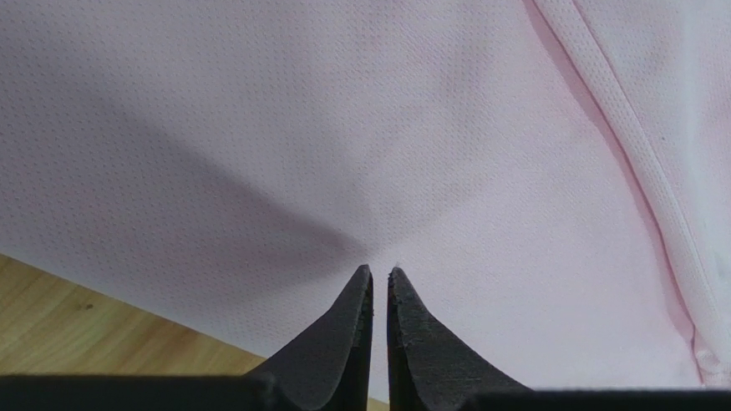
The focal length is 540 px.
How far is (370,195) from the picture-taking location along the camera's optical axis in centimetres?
15.2

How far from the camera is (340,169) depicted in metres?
0.14

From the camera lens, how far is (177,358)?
15.9 cm

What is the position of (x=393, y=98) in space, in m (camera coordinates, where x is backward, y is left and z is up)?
(-0.140, -0.007, 0.028)

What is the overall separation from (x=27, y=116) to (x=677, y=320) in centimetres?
24.8

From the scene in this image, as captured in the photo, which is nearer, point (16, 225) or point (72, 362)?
point (16, 225)

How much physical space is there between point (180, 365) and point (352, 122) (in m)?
0.09

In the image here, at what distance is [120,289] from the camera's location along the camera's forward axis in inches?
5.55

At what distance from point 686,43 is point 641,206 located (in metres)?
0.06

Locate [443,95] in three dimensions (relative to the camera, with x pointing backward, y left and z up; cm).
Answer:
(-14.4, -2.1, 2.9)

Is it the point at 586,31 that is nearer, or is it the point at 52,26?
the point at 52,26

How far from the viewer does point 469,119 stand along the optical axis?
0.15 metres

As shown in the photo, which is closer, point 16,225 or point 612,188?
point 16,225

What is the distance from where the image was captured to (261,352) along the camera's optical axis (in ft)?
0.55

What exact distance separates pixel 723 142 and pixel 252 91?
0.540 ft

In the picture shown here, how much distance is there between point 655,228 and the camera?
0.653 ft

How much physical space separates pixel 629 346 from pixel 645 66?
0.13 meters

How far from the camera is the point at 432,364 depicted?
0.267ft

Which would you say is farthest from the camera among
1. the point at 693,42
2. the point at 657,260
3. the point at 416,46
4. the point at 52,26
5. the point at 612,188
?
the point at 657,260

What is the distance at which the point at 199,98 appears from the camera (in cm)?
12.3

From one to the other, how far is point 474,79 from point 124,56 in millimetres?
85

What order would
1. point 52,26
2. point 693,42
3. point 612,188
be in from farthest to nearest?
point 612,188, point 693,42, point 52,26

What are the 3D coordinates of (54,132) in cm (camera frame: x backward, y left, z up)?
(-11.7, 6.6, 1.6)
